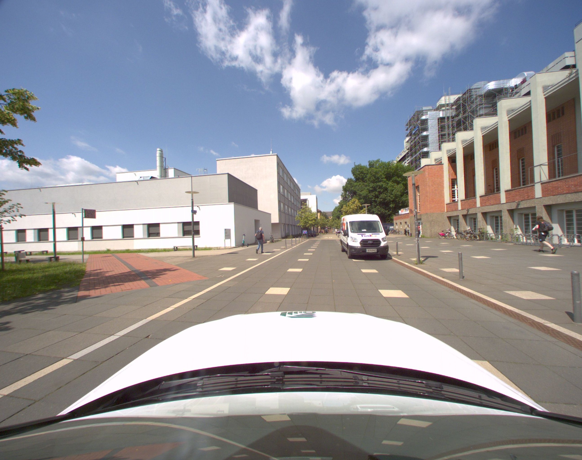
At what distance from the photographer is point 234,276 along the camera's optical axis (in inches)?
287

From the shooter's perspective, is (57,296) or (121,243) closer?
(57,296)

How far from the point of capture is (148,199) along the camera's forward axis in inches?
1018

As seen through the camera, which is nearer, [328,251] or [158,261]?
[158,261]

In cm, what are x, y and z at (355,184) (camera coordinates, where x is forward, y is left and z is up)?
(6145, -1693, 1242)

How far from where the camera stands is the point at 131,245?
77.9ft

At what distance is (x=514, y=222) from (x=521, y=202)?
75.3 inches

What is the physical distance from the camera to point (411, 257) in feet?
37.0

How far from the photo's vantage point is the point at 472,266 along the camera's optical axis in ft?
26.4

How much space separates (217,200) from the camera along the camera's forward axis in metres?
24.6

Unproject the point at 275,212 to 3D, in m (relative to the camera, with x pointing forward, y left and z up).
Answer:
(41.01, 3.63, 2.97)

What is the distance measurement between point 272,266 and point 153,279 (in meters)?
4.25

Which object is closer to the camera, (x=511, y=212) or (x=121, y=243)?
(x=511, y=212)

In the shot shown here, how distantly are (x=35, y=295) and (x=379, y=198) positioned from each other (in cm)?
5842

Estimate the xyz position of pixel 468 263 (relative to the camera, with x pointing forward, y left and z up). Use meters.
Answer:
(8.67, -6.90, -1.36)

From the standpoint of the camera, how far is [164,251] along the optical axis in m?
19.9

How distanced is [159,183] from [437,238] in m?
32.6

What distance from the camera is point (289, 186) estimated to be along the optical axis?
5512cm

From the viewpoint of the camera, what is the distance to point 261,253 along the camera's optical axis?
48.2 feet

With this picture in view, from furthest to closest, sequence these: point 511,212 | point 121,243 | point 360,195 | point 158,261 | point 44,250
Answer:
point 360,195, point 44,250, point 121,243, point 511,212, point 158,261

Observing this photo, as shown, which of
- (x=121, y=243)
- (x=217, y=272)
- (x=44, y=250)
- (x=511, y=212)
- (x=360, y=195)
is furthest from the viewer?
(x=360, y=195)

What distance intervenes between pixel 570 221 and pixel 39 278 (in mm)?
27118

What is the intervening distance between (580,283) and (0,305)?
13157mm
